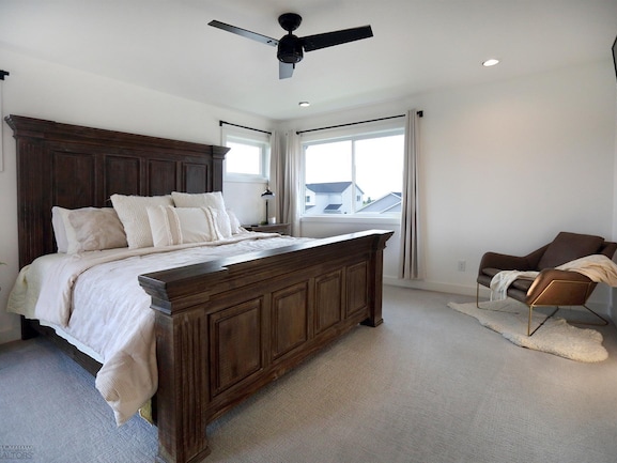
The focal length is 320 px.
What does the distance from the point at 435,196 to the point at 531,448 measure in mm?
3092

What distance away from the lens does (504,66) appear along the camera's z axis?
3265 millimetres

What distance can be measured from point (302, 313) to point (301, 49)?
5.98ft

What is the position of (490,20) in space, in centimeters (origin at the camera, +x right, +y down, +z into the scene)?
(134, -155, 239)

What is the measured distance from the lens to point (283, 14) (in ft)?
7.50

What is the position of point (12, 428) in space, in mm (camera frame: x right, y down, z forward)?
(-1524, 1012, 1654)

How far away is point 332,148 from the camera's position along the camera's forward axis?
203 inches

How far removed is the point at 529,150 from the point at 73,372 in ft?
15.3

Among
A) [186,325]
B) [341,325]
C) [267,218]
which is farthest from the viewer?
[267,218]

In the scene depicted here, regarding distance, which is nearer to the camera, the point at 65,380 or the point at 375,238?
the point at 65,380

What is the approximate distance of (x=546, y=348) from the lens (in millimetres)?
2530

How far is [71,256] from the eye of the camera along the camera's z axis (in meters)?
2.43

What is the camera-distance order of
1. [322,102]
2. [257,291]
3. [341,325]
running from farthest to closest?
[322,102], [341,325], [257,291]

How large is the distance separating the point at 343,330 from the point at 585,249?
2406 millimetres

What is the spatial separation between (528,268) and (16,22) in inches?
194

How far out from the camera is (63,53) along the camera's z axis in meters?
2.79

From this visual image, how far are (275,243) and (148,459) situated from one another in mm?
1872

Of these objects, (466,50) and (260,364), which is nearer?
(260,364)

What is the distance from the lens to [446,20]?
2.39 meters

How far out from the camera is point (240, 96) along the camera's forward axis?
407cm

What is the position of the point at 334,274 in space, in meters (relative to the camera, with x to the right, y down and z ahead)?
(0.20, 0.33, 2.49)

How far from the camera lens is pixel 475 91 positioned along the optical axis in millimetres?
3818

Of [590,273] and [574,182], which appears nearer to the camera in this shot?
[590,273]
